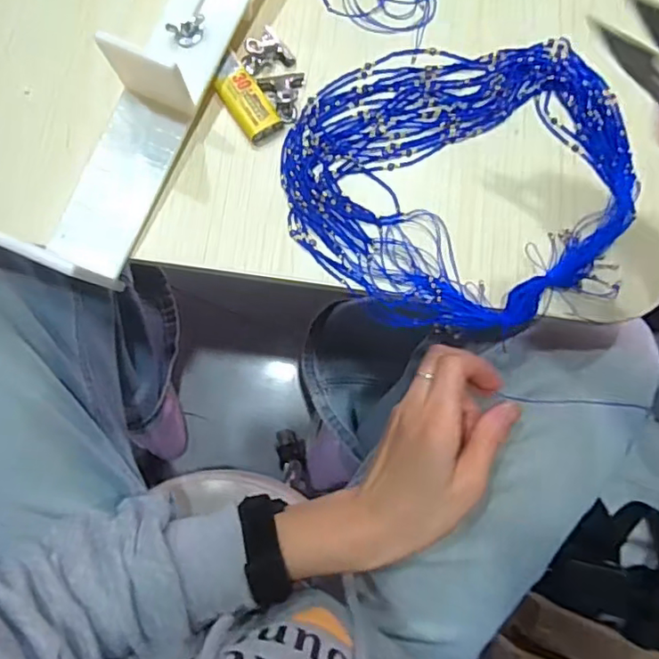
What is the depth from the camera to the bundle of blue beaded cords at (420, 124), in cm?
33.6
